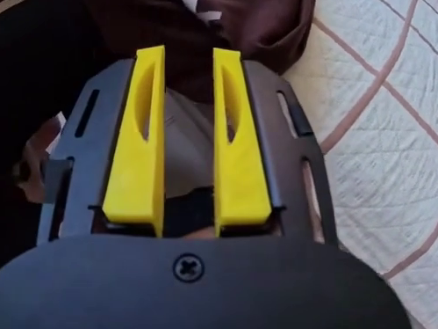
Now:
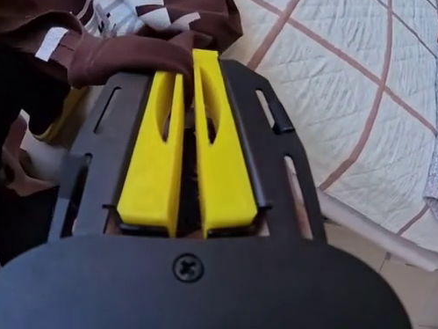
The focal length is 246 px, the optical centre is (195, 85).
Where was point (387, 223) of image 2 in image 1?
[430, 324]
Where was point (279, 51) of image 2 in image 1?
[374, 115]
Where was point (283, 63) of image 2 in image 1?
[376, 130]
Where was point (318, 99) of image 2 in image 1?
[405, 177]
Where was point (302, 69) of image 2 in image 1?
[393, 140]
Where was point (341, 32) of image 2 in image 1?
[430, 106]
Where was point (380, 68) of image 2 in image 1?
out of view
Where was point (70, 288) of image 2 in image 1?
on the gripper
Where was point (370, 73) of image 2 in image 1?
out of view
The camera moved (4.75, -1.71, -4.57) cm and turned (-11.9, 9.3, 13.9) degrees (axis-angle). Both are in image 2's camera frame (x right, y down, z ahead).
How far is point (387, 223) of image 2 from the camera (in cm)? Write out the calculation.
Same point in image 1: (430, 324)
Lens distortion: too large to triangulate
Depth ≈ 27.3 cm
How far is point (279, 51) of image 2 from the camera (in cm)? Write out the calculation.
Same point in image 1: (374, 115)
Lens distortion: too large to triangulate
Depth ≈ 30.2 cm
